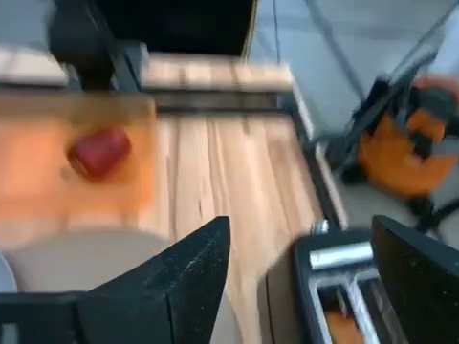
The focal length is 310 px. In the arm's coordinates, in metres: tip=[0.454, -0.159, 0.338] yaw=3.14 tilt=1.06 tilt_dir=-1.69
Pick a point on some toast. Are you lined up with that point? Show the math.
Toast: pixel (339, 323)
Where the gripper would land if lowered straight down: below the image
Offset right in the image ≈ 0.089 m
Offset up in the image ≈ 0.020 m
Image right, in the arm's axes = (cos(yaw), sin(yaw)) = (cos(3.14), sin(3.14)) = (-1.000, 0.002)
Image up, in the arm's axes = (-sin(yaw), cos(yaw)) = (-0.002, -1.000)
Move = offset right * image right + offset up * image up = 0.089 * (-1.000, 0.002) + 0.020 * (-0.002, -1.000) = (-0.089, -0.020) m
Goal = tip + move = (0.454, -0.159) + (-0.089, -0.020) = (0.365, -0.179) m
Distance to move = sqrt((-0.089)^2 + (-0.020)^2) = 0.091 m
Lined up (within 0.02 m)? 0.091 >= 0.02, so no
